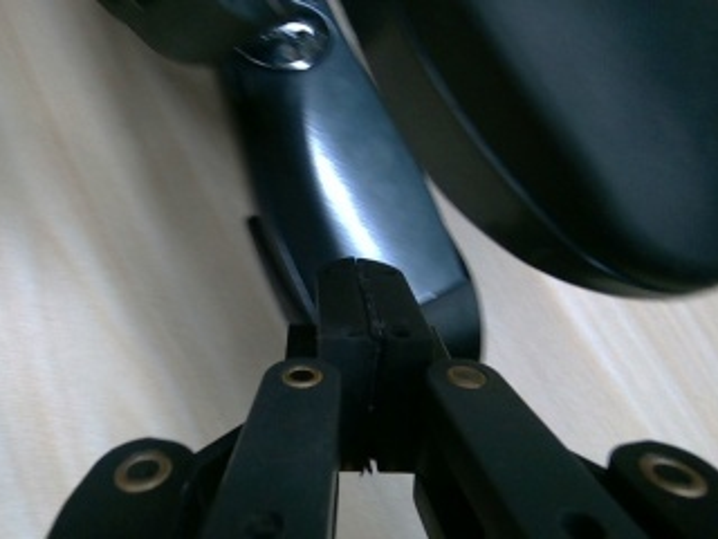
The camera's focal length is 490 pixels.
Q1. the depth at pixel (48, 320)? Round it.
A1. 11 centimeters

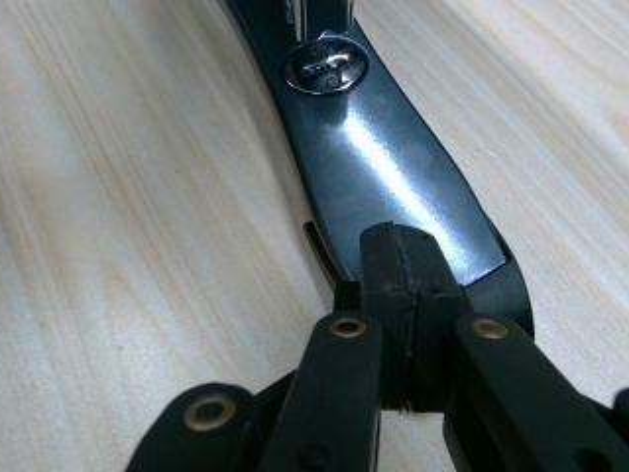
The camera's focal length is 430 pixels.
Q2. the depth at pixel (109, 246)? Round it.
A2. 13 centimeters

